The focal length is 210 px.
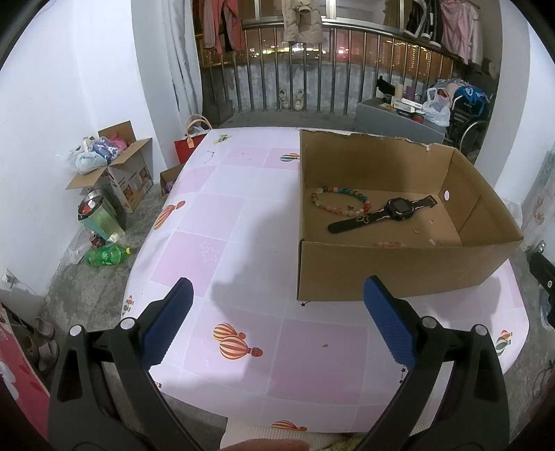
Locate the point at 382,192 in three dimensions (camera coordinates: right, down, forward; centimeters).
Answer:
(19.1, -5.4, 35.8)

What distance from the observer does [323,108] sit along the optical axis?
6.715 feet

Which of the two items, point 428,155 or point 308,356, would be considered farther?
point 428,155

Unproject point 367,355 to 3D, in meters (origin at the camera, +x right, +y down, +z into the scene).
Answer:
(0.096, 0.145, 0.182)

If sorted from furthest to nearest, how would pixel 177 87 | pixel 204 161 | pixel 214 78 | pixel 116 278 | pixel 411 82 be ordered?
pixel 214 78 > pixel 411 82 > pixel 177 87 > pixel 116 278 > pixel 204 161

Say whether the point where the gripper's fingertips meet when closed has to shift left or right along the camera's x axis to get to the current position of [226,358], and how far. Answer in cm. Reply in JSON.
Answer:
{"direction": "left", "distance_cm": 5.6}

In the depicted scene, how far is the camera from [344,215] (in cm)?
32.4

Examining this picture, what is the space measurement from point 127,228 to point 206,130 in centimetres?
77.5

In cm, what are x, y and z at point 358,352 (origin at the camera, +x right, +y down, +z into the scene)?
(8.7, 14.2, 18.6)

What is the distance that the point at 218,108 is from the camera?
187.2 centimetres

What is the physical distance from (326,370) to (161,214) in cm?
38.9

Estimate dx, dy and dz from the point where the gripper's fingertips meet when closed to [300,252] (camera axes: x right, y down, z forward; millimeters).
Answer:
(17, -10, 35)

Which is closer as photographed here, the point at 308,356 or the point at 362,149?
the point at 308,356

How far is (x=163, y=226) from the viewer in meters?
0.340

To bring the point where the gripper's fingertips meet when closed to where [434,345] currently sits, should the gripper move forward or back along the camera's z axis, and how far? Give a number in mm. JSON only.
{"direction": "back", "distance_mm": 80}

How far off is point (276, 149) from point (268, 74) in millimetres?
1944

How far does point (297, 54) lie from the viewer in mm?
1658

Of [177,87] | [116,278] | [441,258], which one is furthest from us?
[177,87]

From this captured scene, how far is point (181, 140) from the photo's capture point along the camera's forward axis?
1157 millimetres

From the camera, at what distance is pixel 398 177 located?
13.24 inches

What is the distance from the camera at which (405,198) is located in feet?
1.127

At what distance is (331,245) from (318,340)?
121mm

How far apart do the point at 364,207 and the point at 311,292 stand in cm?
18.0

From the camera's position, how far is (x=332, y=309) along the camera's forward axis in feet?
0.739

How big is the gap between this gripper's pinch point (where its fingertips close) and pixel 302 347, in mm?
122

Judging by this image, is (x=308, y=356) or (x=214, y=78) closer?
(x=308, y=356)

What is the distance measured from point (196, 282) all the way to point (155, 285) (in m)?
0.066
